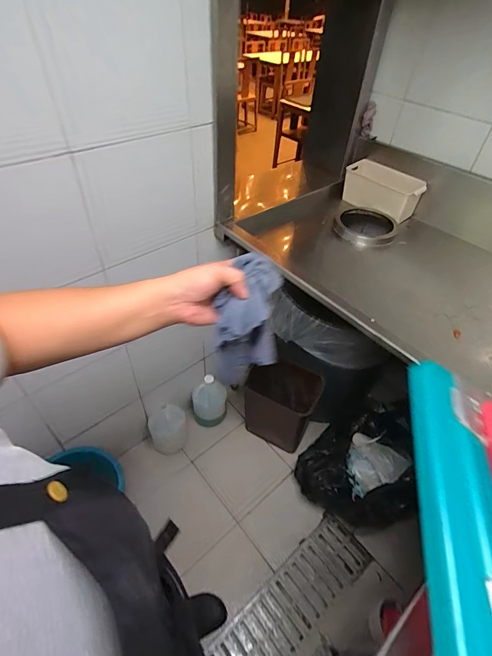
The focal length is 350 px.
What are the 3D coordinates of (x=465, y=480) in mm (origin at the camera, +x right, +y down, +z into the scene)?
(246, 171, 401)

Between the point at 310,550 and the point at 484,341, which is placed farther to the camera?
the point at 310,550

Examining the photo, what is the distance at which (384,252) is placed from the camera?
118.8cm

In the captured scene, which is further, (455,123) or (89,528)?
(455,123)

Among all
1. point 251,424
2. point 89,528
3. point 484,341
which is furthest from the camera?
point 251,424

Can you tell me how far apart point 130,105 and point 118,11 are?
327 millimetres

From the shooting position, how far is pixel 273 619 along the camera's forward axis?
121.7cm

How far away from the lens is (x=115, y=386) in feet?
3.824

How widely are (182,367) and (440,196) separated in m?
1.197

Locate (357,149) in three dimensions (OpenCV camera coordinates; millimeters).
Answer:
(450, -725, 1403)

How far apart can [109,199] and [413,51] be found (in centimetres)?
109.6

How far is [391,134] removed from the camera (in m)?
1.321

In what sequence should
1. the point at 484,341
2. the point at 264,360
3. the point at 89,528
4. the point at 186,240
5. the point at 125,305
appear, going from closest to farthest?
the point at 89,528
the point at 125,305
the point at 264,360
the point at 484,341
the point at 186,240

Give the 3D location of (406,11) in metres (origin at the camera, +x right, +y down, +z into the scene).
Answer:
(0.494, -0.977, 1.050)

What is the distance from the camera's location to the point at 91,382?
1125 millimetres

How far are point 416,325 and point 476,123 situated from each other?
2.447 ft

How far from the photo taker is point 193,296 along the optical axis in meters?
0.438

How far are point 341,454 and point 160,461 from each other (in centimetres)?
76.9

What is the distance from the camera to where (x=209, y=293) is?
0.444 metres

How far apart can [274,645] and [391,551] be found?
20.59 inches

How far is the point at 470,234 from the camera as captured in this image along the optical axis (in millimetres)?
1304

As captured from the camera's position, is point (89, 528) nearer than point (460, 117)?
Yes

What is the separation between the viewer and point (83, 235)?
2.847ft
